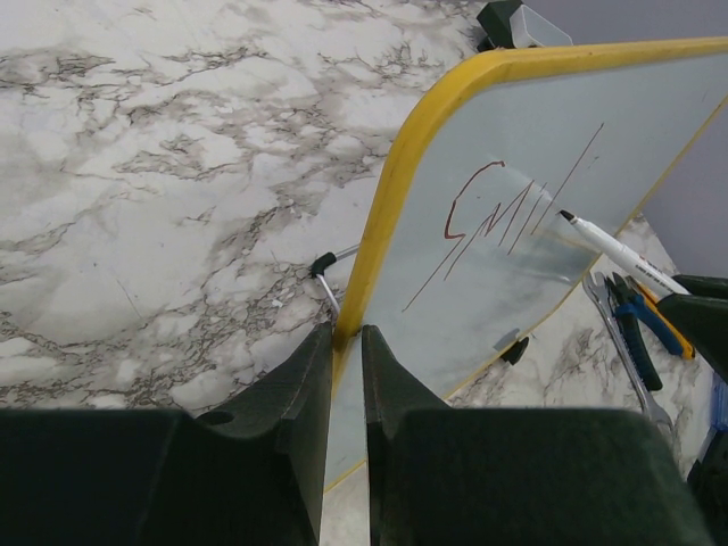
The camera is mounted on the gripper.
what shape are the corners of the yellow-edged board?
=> the corner in view is rounded.
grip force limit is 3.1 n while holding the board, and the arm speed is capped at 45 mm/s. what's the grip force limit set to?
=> 3.1 n
How far must the end effector move forward until its tips are level with the whiteboard @ (501, 284) (cm)?
=> about 6.4 cm
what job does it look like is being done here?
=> it looks like the board is being held while someone or something writes on it with a marker.
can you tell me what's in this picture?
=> a dark gripper holds the edge of a yellow-framed whiteboard with reddish-brown marks on it, while a white marker touches the board above a marble-patterned surface with some tools on it.
